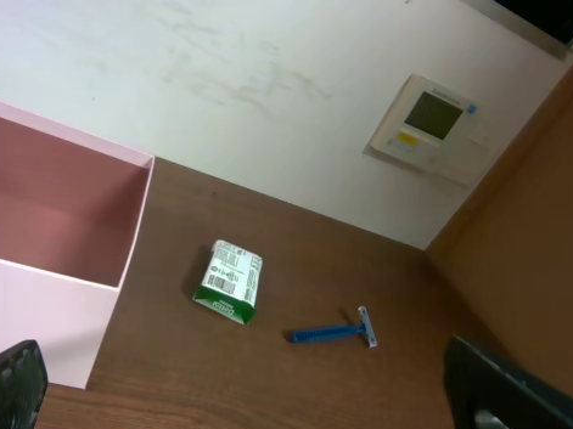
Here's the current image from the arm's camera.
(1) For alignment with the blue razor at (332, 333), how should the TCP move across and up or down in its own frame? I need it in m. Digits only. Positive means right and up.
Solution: 0.100, -0.206
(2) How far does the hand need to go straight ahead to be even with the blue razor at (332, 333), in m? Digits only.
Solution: 0.249
